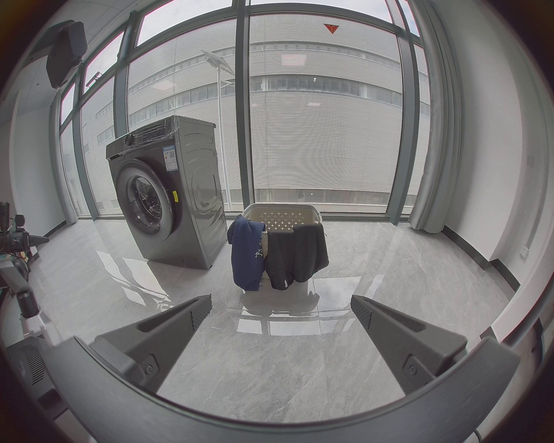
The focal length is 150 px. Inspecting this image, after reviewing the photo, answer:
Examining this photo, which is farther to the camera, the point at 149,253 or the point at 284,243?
the point at 149,253

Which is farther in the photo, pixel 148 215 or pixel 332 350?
pixel 148 215

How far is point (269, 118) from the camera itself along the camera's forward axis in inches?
43.55

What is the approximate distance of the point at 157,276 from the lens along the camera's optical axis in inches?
30.08

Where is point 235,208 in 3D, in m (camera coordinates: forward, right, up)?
(1.483, -0.419, 0.130)

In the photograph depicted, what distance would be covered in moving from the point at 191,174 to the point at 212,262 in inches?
21.33

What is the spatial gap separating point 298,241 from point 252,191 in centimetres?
88.0

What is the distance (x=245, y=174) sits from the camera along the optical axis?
1.180 m

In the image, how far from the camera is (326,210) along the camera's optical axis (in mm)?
1469

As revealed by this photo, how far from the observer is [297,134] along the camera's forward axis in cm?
115.6

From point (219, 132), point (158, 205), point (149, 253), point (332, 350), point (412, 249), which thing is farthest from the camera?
point (219, 132)

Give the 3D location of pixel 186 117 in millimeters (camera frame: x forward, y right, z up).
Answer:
(541, -416, 477)

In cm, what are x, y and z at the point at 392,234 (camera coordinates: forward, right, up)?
(114.5, 103.2, -12.2)

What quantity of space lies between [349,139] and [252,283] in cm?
134.1

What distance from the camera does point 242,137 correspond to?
104.3 centimetres

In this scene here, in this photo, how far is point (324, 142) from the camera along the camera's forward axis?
117.5 centimetres

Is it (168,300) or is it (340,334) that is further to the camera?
(168,300)

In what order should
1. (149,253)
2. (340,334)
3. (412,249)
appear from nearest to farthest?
1. (340,334)
2. (149,253)
3. (412,249)

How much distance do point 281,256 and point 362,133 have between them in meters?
1.273

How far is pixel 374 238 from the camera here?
1120 millimetres

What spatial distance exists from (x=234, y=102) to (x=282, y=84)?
42.7 centimetres

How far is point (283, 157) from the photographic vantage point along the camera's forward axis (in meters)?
1.255

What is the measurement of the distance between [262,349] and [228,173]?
132.1 centimetres
